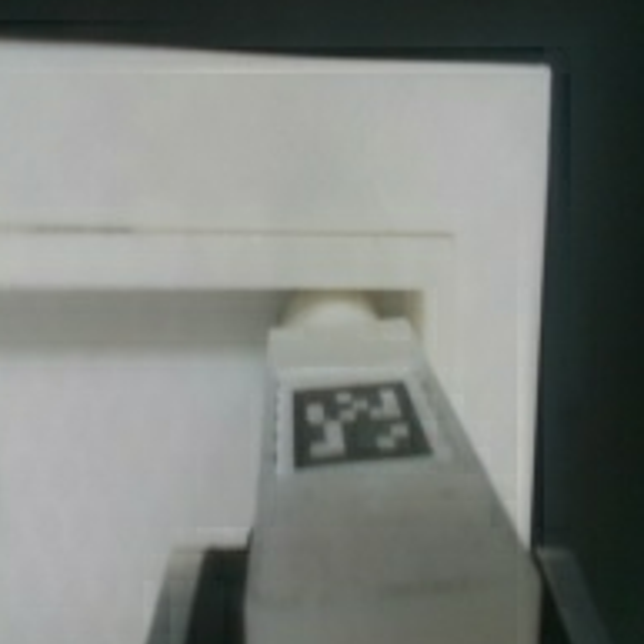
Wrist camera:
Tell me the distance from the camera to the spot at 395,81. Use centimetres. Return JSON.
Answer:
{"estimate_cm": 11.0}
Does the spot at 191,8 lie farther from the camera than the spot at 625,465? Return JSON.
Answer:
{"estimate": false}
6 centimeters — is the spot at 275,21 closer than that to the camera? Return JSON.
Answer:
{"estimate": false}
